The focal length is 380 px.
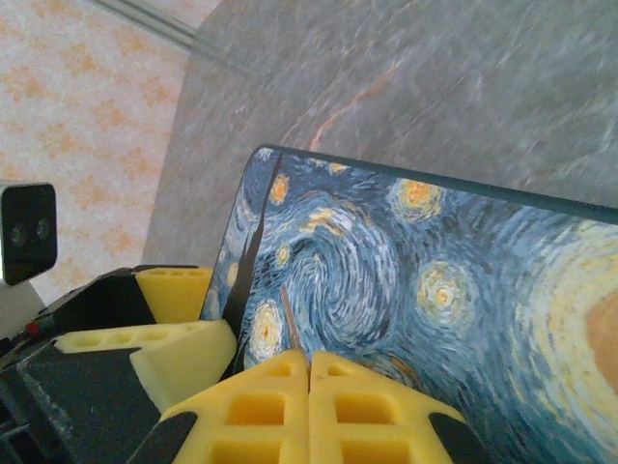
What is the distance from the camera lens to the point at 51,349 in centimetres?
12.8

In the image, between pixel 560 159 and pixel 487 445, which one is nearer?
pixel 487 445

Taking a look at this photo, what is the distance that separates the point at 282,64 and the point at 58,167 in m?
0.48

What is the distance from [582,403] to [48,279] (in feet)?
2.41

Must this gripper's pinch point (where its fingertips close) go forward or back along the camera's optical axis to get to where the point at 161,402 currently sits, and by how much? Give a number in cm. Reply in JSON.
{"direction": "forward", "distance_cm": 3.4}

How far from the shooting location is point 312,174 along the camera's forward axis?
13.3cm

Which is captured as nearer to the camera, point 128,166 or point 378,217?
point 378,217

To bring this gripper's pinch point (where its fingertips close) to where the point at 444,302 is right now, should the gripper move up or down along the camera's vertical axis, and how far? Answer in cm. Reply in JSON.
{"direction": "up", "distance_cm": 1.9}

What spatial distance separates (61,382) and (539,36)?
222 mm

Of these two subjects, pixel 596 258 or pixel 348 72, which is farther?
pixel 348 72

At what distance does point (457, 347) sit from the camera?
8.0cm

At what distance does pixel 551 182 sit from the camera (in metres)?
0.14

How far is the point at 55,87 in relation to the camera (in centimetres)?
61.2

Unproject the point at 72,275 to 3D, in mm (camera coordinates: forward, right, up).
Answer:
(636, -408, -78)

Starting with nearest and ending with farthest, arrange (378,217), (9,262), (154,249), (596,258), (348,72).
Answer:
(596,258)
(378,217)
(9,262)
(348,72)
(154,249)

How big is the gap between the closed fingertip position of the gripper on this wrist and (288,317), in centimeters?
3.5

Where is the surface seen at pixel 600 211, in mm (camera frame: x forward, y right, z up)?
(66, 50, 3)

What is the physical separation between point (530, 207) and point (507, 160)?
95 millimetres

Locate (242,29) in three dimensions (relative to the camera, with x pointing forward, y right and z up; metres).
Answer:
(0.461, -0.086, 0.245)

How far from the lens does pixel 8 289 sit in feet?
0.57

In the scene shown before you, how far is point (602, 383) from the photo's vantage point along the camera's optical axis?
0.202ft

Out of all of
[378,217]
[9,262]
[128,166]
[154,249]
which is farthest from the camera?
[128,166]

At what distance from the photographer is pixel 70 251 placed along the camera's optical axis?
2.077 feet

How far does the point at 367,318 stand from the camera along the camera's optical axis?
0.326ft

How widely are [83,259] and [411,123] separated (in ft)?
2.09

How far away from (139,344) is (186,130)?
0.49 meters

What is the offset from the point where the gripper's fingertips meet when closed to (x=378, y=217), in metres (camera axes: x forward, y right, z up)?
(0.010, 0.017, 0.038)
